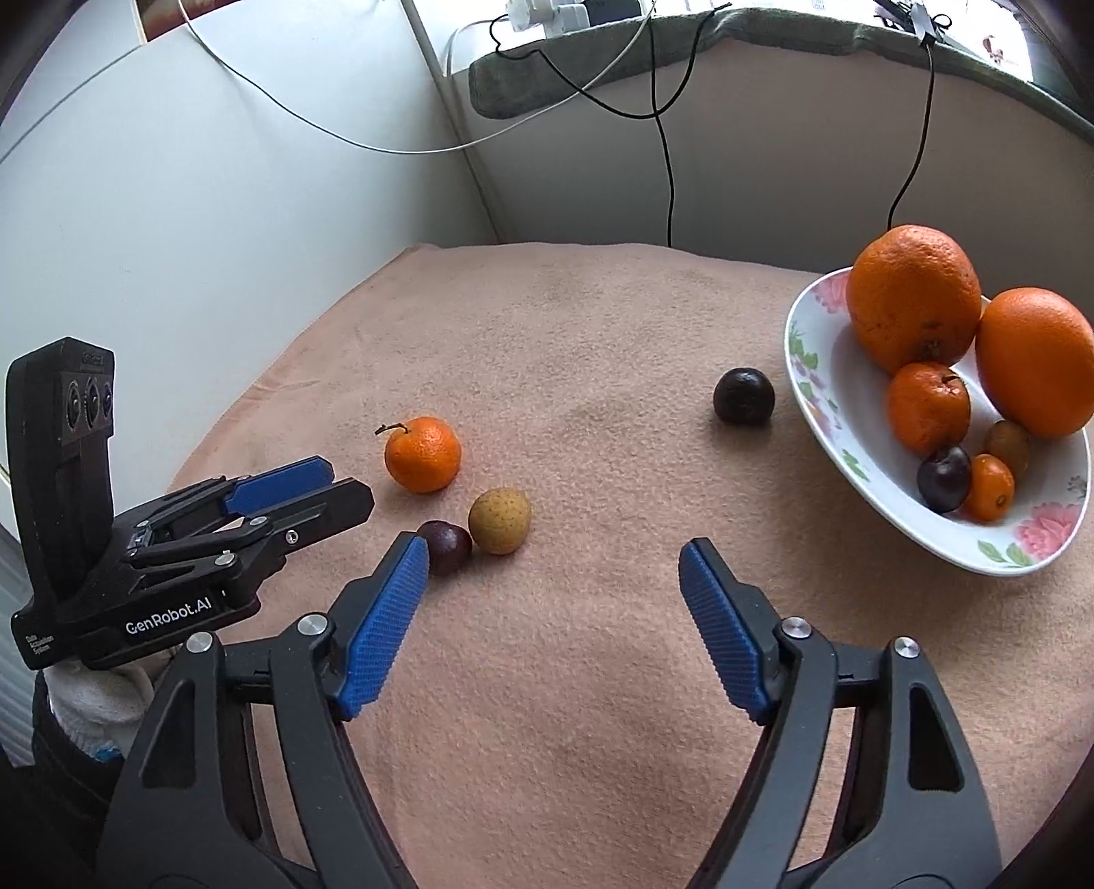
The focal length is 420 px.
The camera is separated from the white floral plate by 15 cm.
